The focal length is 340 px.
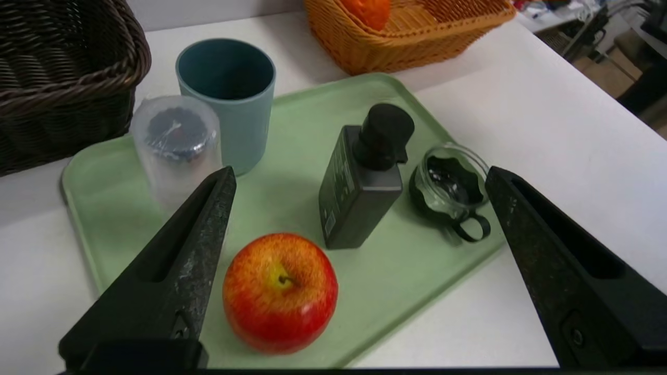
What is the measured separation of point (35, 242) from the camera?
25.8 cm

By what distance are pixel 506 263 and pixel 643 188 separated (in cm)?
29.0

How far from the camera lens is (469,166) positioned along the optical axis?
0.36 meters

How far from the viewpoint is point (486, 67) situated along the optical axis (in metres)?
0.54

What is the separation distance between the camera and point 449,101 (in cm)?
47.2

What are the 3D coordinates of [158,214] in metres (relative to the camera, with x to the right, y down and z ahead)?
(-0.149, 0.025, 0.291)

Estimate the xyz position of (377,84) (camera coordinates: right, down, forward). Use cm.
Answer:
(6.3, -13.5, 44.7)

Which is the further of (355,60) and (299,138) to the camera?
(355,60)

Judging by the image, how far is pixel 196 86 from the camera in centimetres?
27.5

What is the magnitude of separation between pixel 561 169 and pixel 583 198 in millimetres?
46

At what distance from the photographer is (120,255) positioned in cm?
26.5

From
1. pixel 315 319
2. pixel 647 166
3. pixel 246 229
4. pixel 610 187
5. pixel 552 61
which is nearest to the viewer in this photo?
pixel 315 319

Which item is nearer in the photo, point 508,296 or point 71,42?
point 508,296

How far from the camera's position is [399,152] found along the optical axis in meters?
0.22

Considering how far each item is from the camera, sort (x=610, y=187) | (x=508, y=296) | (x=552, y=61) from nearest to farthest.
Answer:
(x=508, y=296) < (x=610, y=187) < (x=552, y=61)

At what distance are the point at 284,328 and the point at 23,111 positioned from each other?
0.21 metres

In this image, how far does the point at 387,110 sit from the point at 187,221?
0.16 meters

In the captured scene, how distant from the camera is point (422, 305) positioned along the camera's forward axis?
293 millimetres

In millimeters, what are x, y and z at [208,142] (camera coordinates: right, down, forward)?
(-60, -21, 166)

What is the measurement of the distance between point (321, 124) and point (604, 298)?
1.104 feet

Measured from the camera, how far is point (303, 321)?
207 millimetres

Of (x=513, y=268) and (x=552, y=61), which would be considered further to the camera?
(x=552, y=61)

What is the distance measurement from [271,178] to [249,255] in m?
0.12
